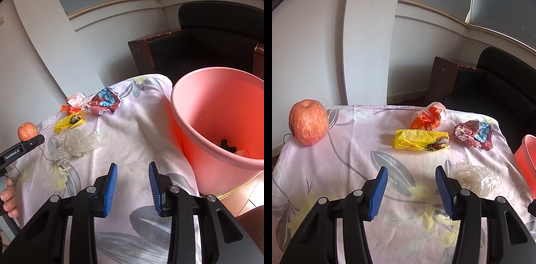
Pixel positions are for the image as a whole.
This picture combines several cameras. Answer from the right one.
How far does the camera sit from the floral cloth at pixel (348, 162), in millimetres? Somewhere near 175 millimetres.
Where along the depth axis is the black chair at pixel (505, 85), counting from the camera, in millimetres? Somewhere near 706 millimetres.
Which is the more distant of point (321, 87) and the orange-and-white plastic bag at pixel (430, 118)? point (321, 87)
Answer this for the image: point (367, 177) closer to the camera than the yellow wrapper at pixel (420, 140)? Yes.
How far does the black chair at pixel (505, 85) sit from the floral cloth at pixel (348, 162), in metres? The distance is about 1.115 metres.
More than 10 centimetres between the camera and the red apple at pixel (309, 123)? Yes.
